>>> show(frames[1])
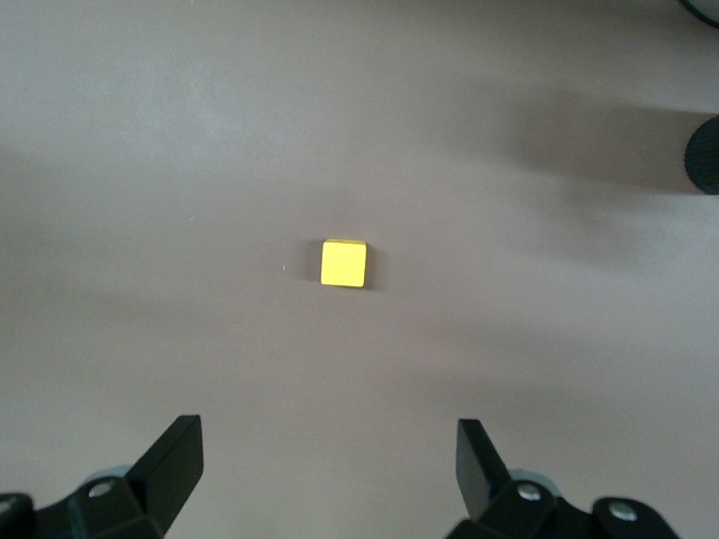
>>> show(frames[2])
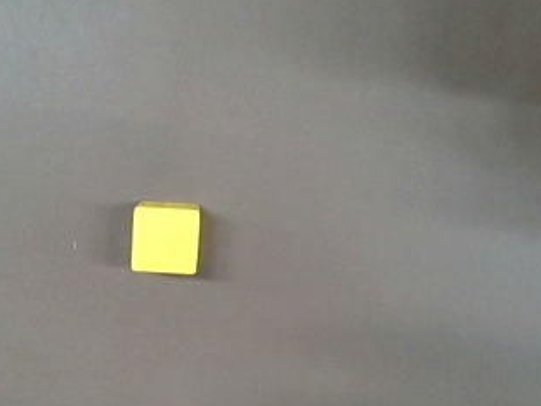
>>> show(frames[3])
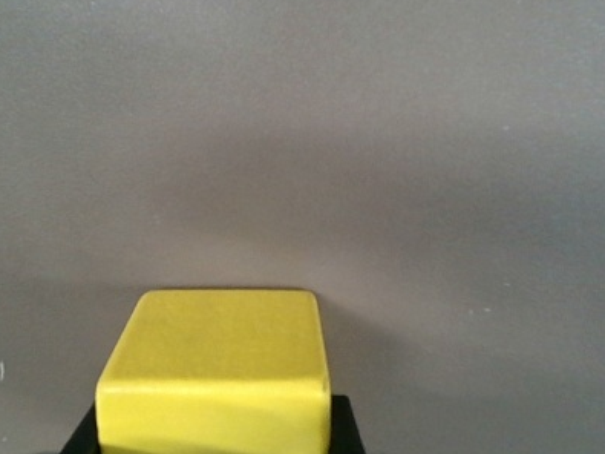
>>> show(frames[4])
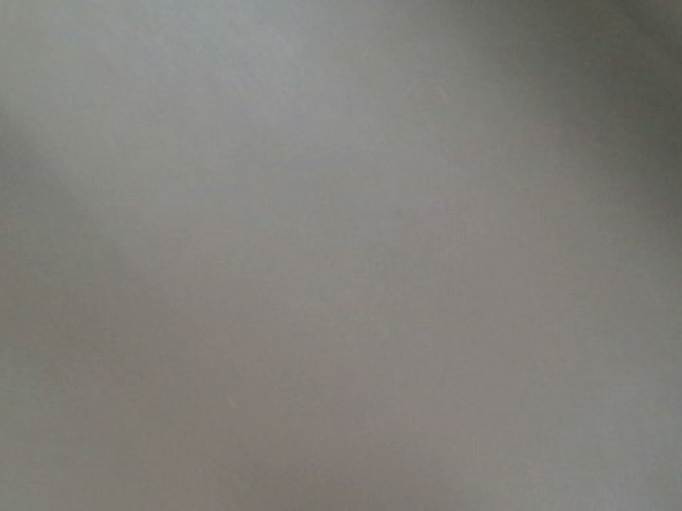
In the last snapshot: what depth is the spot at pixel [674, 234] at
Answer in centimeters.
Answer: 53.8 cm
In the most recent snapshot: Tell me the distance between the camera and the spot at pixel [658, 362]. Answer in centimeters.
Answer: 53.5 cm
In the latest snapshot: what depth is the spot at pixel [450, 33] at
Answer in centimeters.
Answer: 54.7 cm
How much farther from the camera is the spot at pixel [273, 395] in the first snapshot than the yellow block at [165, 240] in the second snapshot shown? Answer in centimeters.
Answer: 8.3 cm
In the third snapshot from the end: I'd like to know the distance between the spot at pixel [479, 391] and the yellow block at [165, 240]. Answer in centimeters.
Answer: 29.5 cm
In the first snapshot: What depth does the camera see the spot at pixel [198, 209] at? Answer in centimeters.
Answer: 54.4 cm
